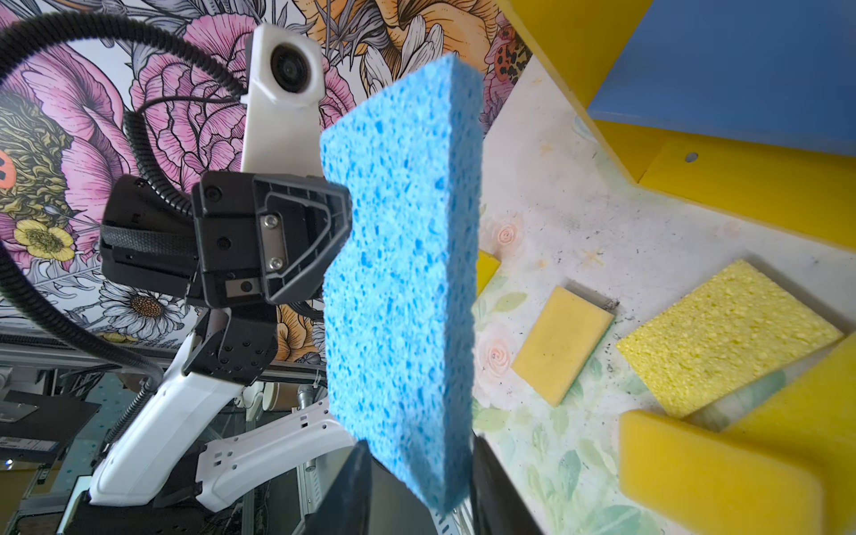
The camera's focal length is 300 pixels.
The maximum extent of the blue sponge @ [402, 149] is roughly 12 cm.
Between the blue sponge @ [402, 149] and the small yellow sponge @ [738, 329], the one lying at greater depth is the small yellow sponge.
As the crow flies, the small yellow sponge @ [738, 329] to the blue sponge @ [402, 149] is 32 cm.
